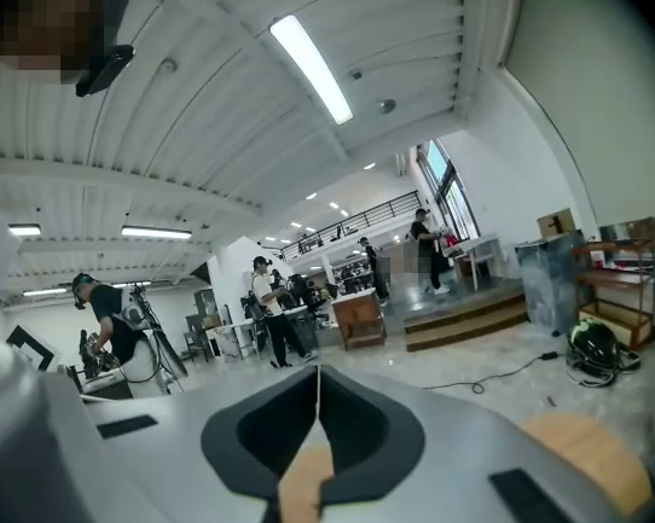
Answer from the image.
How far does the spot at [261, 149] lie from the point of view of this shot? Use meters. 1.98 meters
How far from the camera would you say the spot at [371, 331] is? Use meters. 2.47 meters
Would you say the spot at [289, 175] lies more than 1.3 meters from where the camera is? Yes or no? yes
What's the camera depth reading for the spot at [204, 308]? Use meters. 4.40 meters
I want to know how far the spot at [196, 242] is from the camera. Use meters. 3.51 meters
